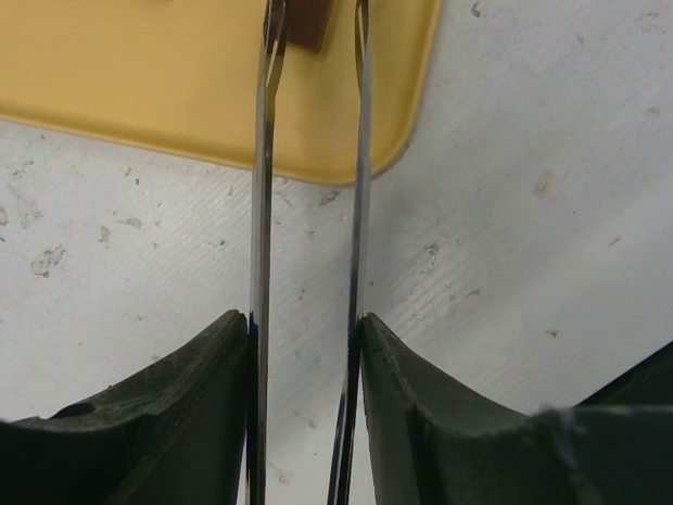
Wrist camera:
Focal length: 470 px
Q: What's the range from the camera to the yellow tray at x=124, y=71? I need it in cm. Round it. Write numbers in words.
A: twenty-two centimetres
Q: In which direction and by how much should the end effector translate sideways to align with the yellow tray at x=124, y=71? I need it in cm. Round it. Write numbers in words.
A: left: nine centimetres
